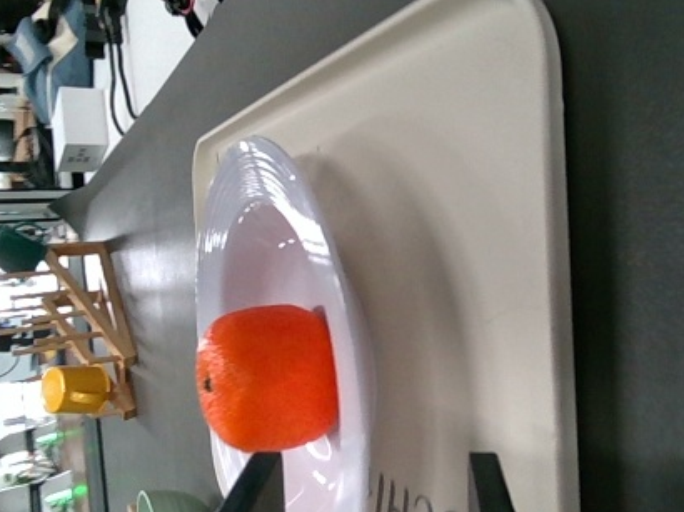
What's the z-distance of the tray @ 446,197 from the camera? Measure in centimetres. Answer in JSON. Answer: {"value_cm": 21.9}
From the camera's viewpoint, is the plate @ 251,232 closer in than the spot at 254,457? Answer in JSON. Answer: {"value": false}
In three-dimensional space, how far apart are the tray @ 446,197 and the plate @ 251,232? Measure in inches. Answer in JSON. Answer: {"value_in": 6.1}
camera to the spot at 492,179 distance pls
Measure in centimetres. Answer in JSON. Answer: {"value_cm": 19.6}
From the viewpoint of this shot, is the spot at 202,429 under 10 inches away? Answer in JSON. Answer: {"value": false}
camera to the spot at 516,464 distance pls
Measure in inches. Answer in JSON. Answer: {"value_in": 7.6}
